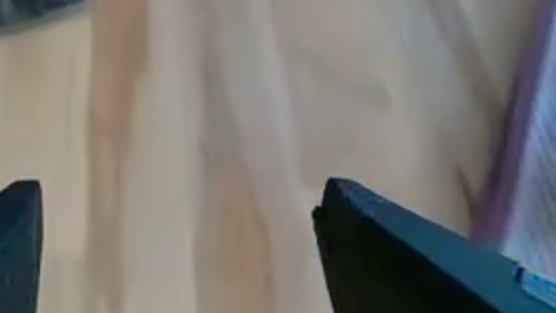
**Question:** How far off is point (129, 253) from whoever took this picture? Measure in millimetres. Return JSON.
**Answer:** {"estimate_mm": 270}

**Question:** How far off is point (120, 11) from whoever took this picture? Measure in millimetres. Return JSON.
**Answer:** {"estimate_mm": 337}

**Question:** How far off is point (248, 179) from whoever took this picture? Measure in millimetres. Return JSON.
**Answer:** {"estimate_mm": 289}

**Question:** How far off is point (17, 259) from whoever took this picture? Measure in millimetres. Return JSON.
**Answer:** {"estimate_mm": 83}

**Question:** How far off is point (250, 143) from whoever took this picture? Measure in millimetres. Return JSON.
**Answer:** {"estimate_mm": 298}

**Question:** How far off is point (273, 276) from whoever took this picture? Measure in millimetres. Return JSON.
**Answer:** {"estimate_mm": 268}

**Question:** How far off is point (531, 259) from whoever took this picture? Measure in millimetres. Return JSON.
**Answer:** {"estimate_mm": 253}

